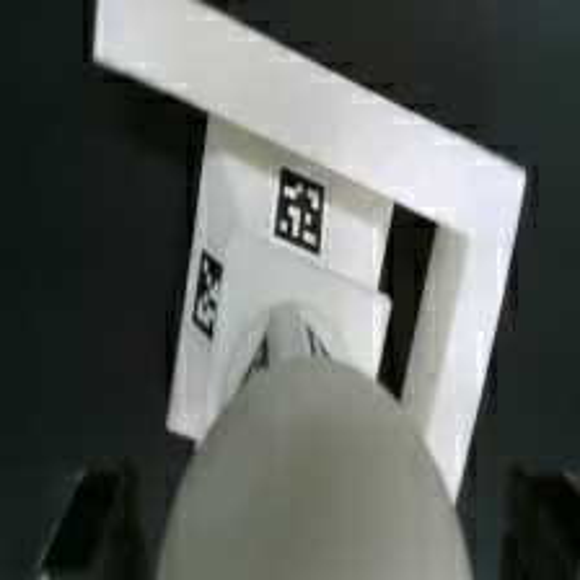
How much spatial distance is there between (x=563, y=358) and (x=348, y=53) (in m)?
0.147

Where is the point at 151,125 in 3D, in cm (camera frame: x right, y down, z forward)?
(-6.3, -4.0, 18.2)

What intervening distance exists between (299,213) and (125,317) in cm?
8.6

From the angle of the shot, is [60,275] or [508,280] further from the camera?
[508,280]

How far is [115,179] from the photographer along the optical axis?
0.183 meters

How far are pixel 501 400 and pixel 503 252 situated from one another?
2.58 inches

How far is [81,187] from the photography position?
0.598 ft

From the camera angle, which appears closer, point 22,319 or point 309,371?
point 309,371

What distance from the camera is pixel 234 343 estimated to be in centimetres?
13.4

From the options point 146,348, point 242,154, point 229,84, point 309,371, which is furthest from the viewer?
point 146,348

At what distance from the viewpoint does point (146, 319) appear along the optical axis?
0.634ft

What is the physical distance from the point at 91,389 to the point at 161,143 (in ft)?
0.245

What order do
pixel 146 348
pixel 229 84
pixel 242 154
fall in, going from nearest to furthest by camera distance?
pixel 229 84 < pixel 242 154 < pixel 146 348

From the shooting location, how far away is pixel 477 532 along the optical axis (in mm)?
229

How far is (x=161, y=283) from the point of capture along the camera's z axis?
0.192 meters

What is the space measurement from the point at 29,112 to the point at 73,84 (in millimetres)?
20

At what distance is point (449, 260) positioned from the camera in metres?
0.184

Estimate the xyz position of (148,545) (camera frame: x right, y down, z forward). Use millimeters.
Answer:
(-74, 75, 209)

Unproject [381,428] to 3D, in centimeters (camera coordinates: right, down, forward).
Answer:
(1.7, 1.5, 7.7)

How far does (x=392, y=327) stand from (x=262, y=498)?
147 millimetres

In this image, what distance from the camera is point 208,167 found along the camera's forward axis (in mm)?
176

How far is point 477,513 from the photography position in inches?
8.93

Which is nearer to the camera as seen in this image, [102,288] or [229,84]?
[229,84]
